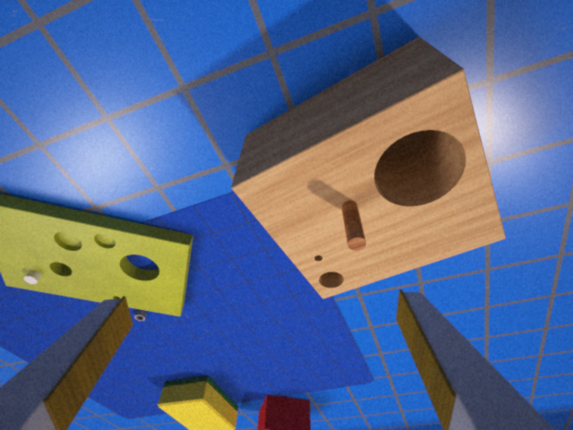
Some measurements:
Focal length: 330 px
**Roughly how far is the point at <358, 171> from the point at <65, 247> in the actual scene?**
23 centimetres

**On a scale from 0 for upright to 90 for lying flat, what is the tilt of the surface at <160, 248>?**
90 deg

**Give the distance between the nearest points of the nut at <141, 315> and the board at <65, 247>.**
2 centimetres

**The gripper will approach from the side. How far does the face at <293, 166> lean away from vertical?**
90 deg

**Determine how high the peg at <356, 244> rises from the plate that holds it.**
3 centimetres

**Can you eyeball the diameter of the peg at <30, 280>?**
1 centimetre

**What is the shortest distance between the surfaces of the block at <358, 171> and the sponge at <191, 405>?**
26 centimetres

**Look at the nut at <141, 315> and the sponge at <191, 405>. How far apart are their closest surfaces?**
13 centimetres

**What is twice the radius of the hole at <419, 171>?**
4 centimetres

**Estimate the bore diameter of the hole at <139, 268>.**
3 centimetres

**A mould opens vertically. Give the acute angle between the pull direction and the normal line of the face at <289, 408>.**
90 deg

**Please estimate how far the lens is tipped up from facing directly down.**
39 deg

